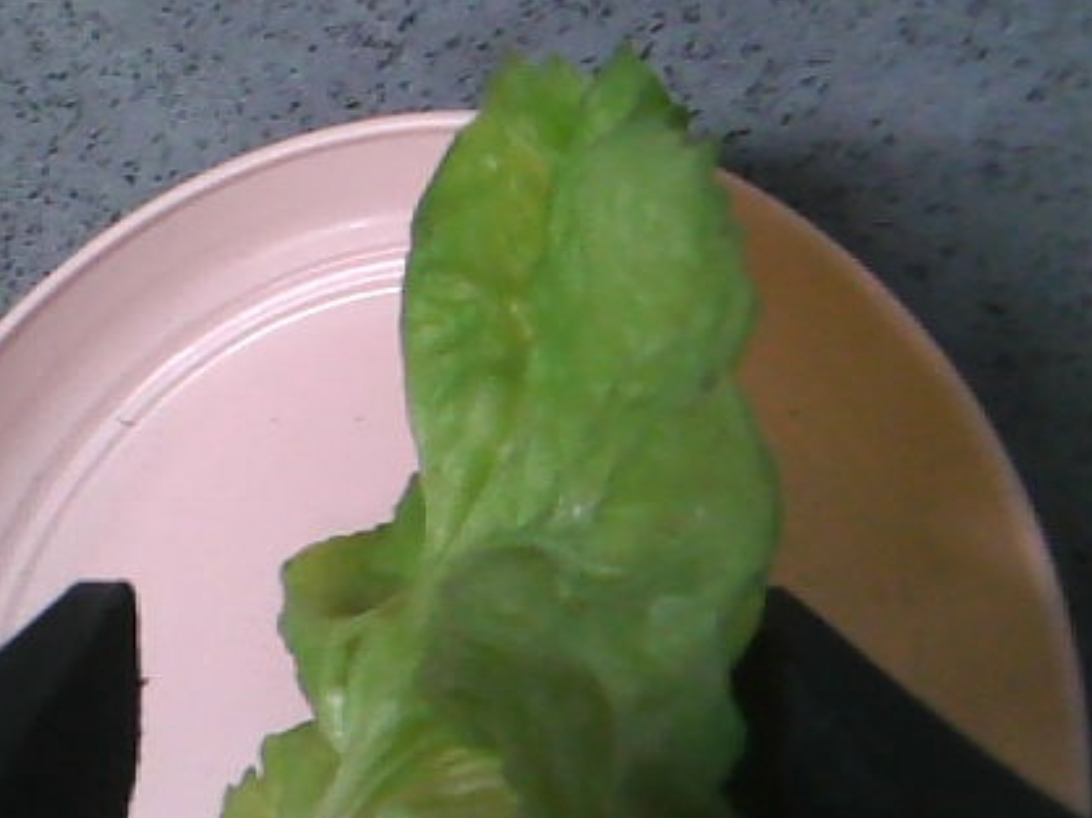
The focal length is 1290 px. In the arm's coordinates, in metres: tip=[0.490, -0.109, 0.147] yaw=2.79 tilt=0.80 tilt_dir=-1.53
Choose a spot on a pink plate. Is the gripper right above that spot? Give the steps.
Pink plate: at (181, 411)
Spot straight below the gripper: (433, 681)
Error right in the picture ≈ -0.080 m
Error up in the picture ≈ 0.060 m
Picture right, in the arm's axes = (cos(yaw), sin(yaw)) = (cos(2.79), sin(2.79)) = (-0.939, 0.344)
Picture up, in the arm's axes = (-sin(yaw), cos(yaw)) = (-0.344, -0.939)
Move = error right × picture right + error up × picture up = -0.080 × (-0.939, 0.344) + 0.060 × (-0.344, -0.939) = (0.054, -0.084) m
New position = tip + move = (0.490, -0.109) + (0.054, -0.084) = (0.544, -0.193) m
Distance to move = √(0.054² + (-0.084)²) = 0.100 m
Lined up (within 0.02 m)? 0.100 ≥ 0.02, so no
